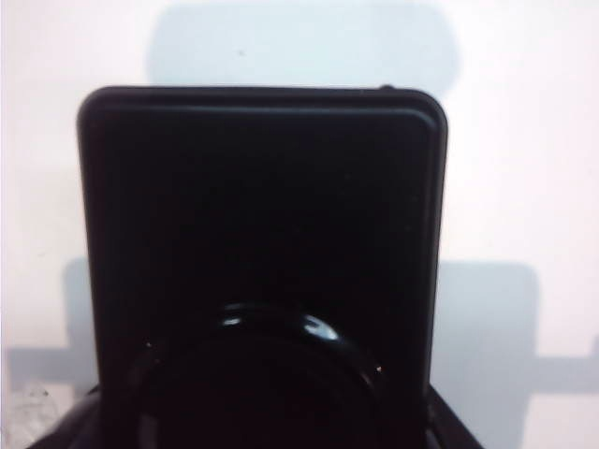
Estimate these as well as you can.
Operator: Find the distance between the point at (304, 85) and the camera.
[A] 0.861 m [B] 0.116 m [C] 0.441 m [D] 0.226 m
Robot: B
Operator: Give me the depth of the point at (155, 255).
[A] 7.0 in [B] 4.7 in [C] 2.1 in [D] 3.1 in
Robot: D
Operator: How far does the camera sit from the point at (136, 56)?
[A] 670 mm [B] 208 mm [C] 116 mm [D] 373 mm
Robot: C
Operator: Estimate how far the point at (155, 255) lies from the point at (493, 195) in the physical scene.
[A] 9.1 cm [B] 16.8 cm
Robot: A
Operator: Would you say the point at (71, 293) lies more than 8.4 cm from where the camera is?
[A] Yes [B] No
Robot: A
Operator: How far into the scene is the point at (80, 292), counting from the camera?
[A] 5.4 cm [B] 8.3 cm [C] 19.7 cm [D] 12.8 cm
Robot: D
